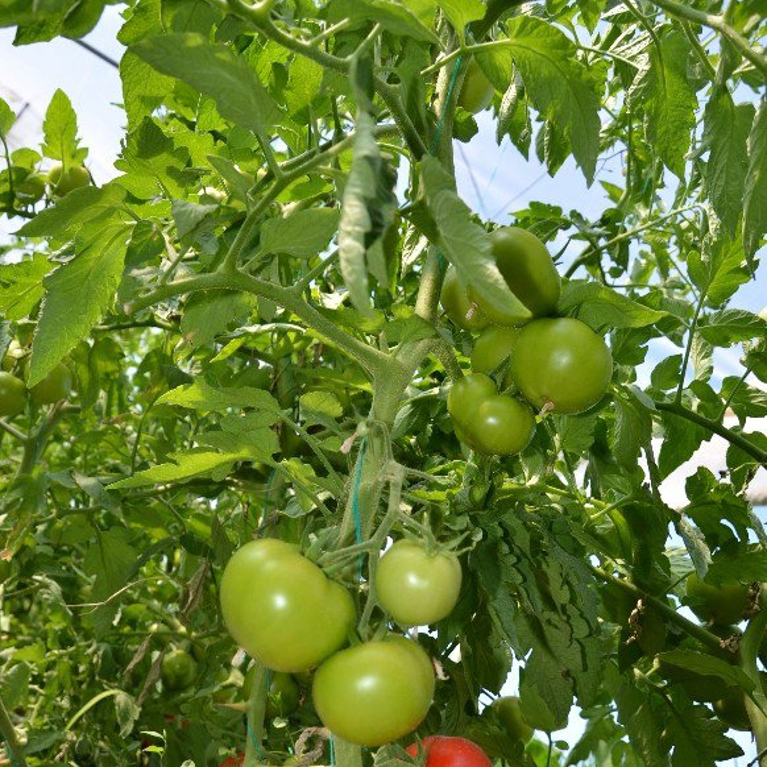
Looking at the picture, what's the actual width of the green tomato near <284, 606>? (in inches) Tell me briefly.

Around 3 in, I'd say.

